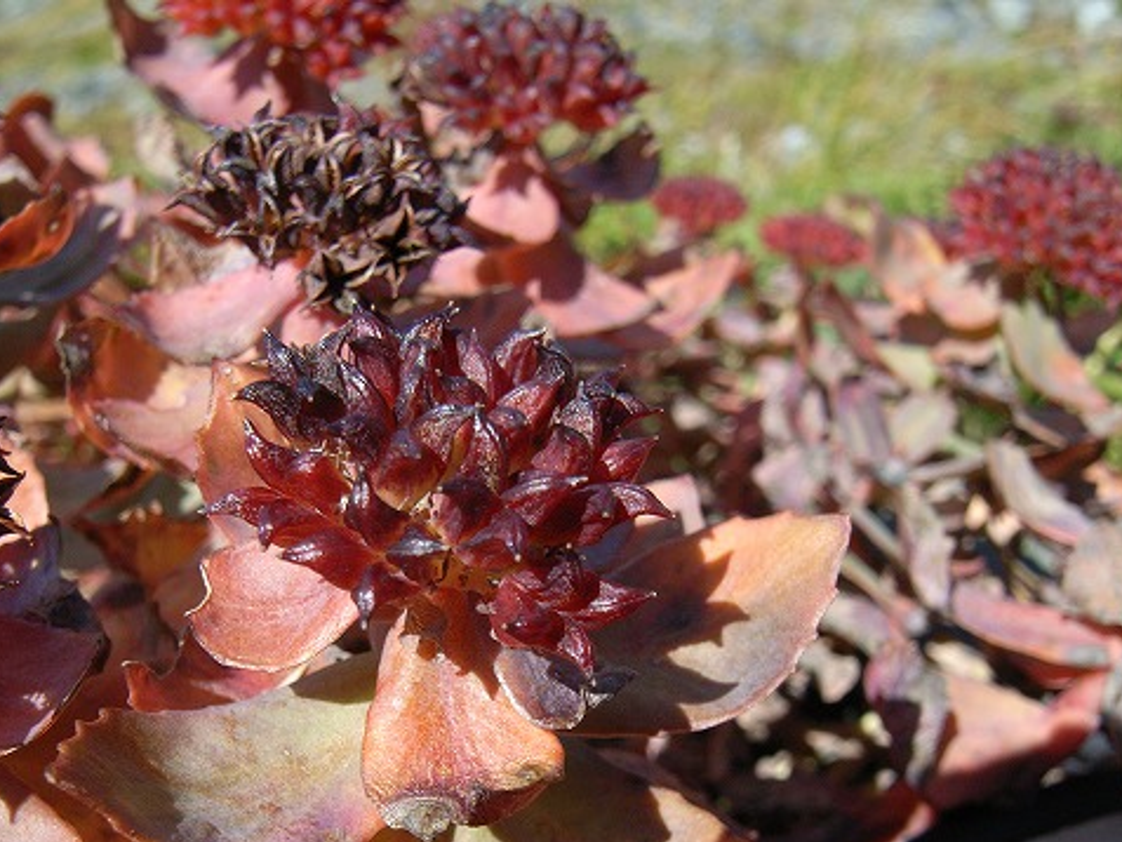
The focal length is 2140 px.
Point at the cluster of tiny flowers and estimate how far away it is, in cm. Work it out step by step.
Location: (448, 473)
Opposite edges: (241, 393), (664, 511)
Size in pixels = √((664 − 241)² + (511 − 393)²) = 439 px
Actual size ≈ 3.2 cm
Depth = focal length × actual size ÷ size in pixels = 2140 × 3.2 ÷ 439 = 15.6 cm
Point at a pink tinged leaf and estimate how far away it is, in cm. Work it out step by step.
Location: (236, 779)
Opposite edges: (55, 782), (358, 772)
Size in pixels = √((358 − 55)² + (782 − 772)²) = 303 px
Actual size ≈ 2.3 cm
Depth = focal length × actual size ÷ size in pixels = 2140 × 2.3 ÷ 303 = 16.2 cm
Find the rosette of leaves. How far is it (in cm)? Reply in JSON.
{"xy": [455, 659], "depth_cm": 16.4}
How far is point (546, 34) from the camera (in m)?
0.218
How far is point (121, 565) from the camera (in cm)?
20.5
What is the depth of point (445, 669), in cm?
16.5
